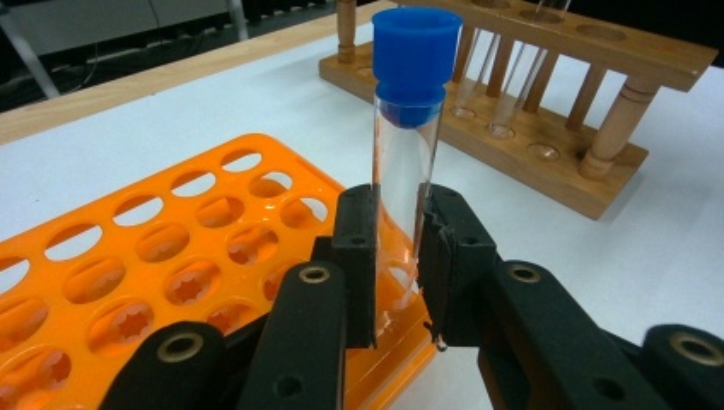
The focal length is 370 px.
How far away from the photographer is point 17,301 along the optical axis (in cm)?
11.3

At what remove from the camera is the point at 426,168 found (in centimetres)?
7.2

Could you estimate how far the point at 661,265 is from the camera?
0.183 metres

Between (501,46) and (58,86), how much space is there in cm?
190.3

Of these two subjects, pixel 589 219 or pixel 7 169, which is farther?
pixel 7 169

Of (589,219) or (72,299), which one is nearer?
(72,299)

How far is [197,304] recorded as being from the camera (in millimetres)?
112

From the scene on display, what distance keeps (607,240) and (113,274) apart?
0.736 feet

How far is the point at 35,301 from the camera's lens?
11.3cm

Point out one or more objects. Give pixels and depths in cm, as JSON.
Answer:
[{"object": "orange rack", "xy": [169, 248], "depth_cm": 13.1}, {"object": "blue cap", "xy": [415, 53], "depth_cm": 5.5}]

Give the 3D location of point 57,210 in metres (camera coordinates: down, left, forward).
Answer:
(0.003, 0.171, 0.207)

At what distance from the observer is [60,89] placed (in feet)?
4.955

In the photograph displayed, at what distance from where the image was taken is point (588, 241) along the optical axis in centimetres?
19.4

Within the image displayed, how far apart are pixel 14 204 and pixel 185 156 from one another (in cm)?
9.4

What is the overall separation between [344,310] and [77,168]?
0.814 feet

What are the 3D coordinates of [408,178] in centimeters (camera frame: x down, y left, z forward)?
(-0.5, -0.9, 7.2)

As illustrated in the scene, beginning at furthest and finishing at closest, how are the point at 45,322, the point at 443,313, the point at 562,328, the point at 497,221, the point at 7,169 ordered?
the point at 7,169 > the point at 497,221 > the point at 45,322 > the point at 443,313 > the point at 562,328

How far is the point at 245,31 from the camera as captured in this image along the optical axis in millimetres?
1604
